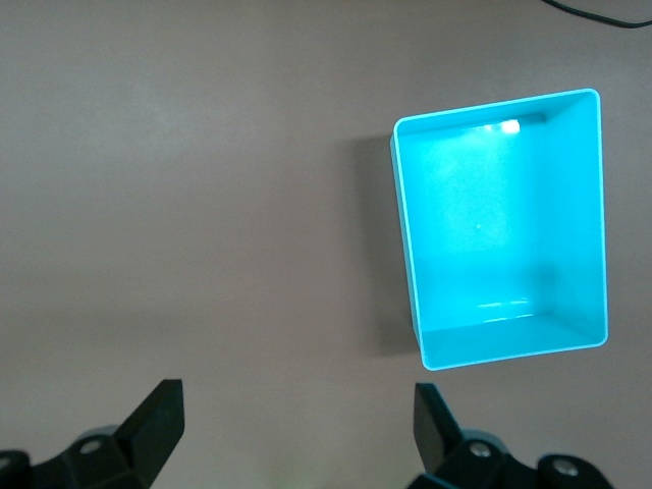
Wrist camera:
Report the depth value at the teal bin @ 489,224. Measure in inches. Tell me briefly.
23 inches or so.
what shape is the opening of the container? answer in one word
rectangular
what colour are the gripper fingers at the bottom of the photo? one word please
black
Length of the straight line joining the spot at 401,362 and the teal bin @ 489,224 (inches)? Tell me briefly.
Roughly 10 inches.
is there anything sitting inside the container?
no, the container is empty.
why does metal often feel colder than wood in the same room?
metal conducts heat away from your hand faster than wood does.
